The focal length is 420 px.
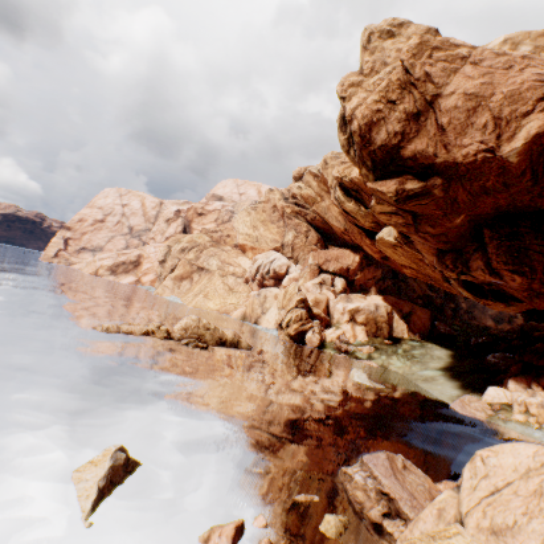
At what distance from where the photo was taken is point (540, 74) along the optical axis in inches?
1249

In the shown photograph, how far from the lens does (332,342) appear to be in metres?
64.3

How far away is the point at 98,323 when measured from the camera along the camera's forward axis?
147 ft

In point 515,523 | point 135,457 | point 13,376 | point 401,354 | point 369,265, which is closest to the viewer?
point 515,523

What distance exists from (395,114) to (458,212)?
1058 cm

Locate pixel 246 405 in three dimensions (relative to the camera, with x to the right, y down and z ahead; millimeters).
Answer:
(-1602, 8271, 28557)

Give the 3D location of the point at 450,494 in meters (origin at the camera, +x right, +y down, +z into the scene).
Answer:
(3.83, 4.65, 9.88)

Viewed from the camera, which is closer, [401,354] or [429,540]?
[429,540]

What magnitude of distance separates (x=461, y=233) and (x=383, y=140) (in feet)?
41.1

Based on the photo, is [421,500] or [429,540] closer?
[429,540]

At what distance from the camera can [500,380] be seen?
156 feet

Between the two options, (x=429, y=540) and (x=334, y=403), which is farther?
(x=334, y=403)

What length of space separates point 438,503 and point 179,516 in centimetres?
884

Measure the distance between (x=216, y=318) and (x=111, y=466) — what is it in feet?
186

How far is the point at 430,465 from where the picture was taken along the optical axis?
1000 inches

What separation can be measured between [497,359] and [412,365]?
10333 mm

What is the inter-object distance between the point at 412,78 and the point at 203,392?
30.6 meters

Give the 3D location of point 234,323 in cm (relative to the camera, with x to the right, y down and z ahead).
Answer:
(-599, 779, 7051)

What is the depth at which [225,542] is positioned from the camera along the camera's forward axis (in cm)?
1391

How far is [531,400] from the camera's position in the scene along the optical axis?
40358 mm

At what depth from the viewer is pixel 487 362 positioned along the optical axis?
52591mm

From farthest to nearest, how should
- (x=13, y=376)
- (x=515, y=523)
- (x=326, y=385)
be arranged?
(x=326, y=385) > (x=13, y=376) > (x=515, y=523)

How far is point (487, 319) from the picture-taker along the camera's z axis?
80.6m
